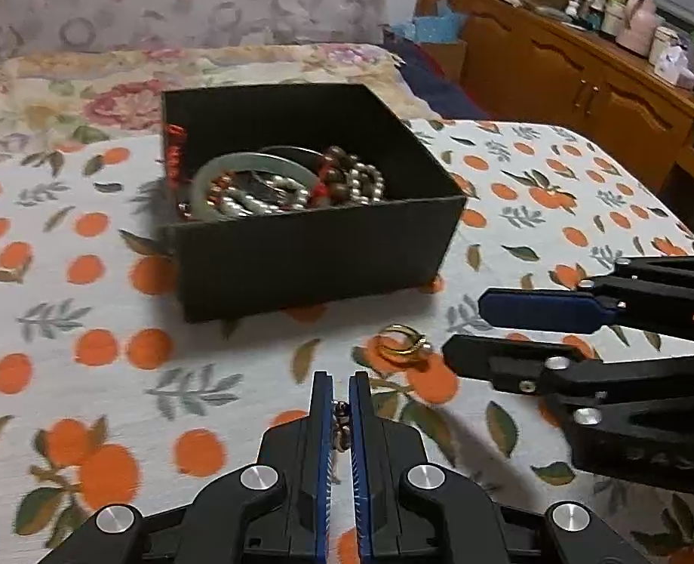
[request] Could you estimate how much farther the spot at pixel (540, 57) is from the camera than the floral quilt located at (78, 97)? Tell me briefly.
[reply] by 50.8 centimetres
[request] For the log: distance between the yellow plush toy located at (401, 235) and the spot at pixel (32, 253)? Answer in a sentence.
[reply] I don't see the yellow plush toy anywhere in the frame.
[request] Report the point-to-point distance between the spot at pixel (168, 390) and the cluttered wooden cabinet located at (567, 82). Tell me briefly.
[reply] Around 163.0 centimetres.
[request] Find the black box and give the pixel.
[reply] (312, 255)
